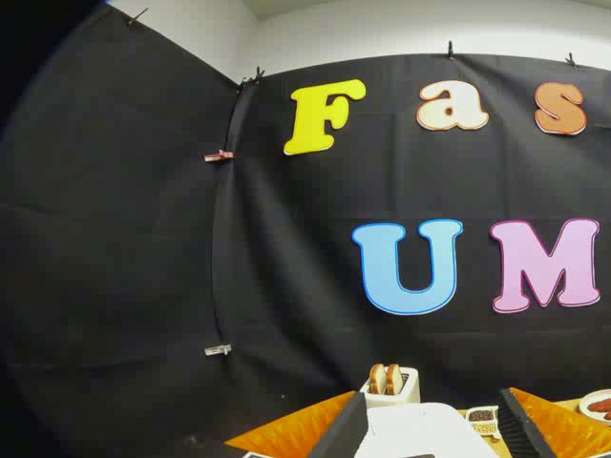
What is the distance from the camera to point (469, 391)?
70.0 centimetres

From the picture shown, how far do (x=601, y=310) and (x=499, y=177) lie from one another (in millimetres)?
584

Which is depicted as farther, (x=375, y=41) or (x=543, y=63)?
(x=375, y=41)

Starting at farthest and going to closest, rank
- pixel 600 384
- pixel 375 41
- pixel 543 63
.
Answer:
pixel 375 41 → pixel 543 63 → pixel 600 384

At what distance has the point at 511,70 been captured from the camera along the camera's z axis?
2.573ft

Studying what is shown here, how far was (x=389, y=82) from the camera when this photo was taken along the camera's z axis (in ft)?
3.146

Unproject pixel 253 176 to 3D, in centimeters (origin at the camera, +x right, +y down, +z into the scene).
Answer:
(-19.6, -20.7, 107.8)

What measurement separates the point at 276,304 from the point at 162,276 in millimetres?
395

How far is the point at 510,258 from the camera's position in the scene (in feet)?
2.350

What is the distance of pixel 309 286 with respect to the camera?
0.954 m

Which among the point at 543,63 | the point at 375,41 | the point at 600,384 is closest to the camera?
the point at 600,384

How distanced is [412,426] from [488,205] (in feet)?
2.317

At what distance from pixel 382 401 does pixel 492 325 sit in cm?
41.8

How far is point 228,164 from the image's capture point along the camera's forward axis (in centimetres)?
112.2

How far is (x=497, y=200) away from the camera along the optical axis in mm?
757

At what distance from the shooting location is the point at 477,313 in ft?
2.409

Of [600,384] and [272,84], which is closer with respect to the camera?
[600,384]

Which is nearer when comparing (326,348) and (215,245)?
(326,348)

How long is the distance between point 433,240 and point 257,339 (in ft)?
2.264

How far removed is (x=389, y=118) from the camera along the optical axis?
93.3 centimetres

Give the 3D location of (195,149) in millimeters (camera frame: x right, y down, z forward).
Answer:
(-425, -320, 1034)

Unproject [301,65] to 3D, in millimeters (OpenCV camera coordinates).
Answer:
(-94, -786, 1156)

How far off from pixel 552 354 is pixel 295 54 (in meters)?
1.648
